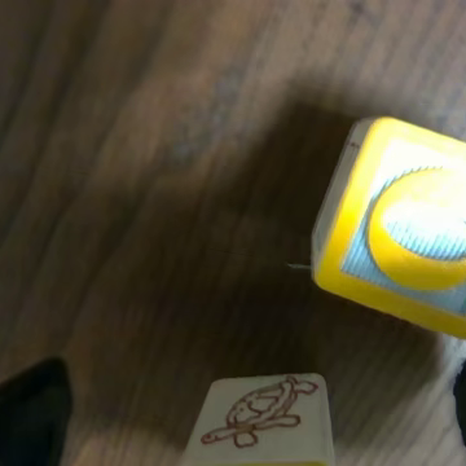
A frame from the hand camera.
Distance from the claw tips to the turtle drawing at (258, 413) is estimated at 7 mm.
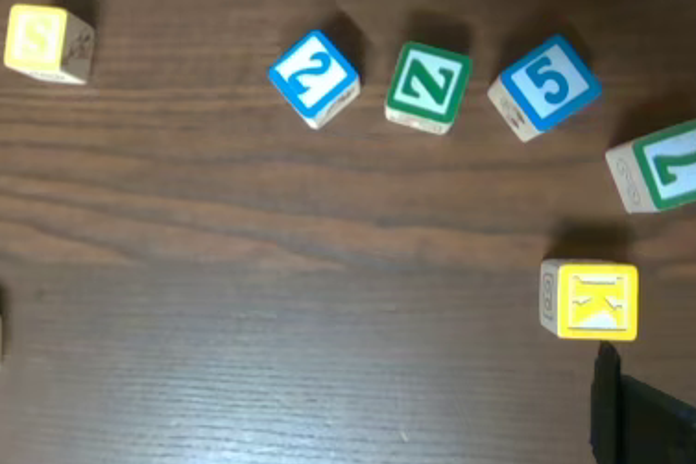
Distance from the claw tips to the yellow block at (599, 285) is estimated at 197 mm.
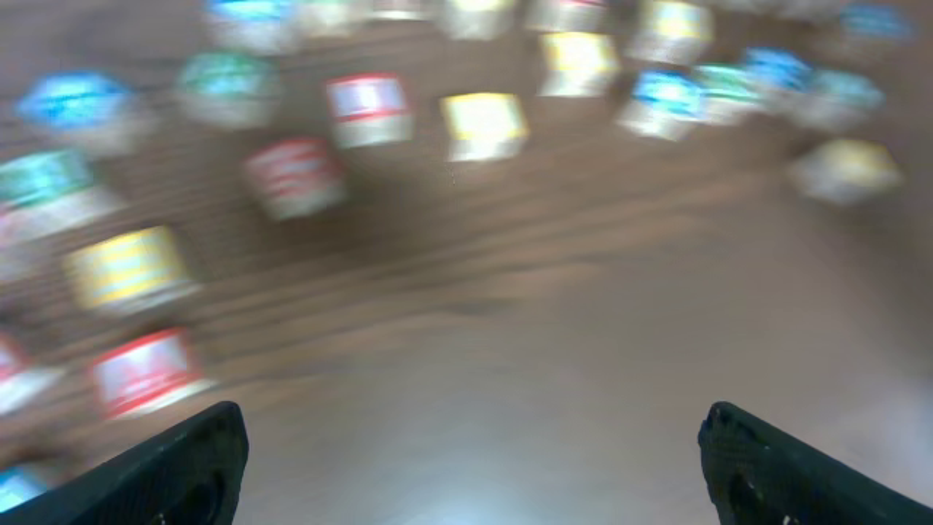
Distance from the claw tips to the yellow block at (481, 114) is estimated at 233 mm.
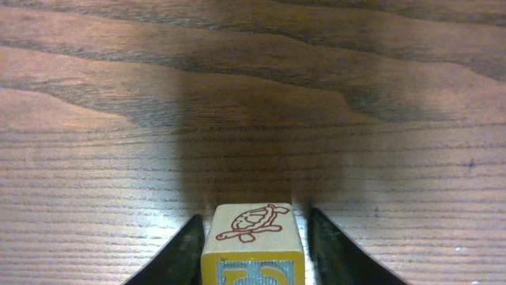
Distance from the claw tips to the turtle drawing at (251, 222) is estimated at 11 mm.
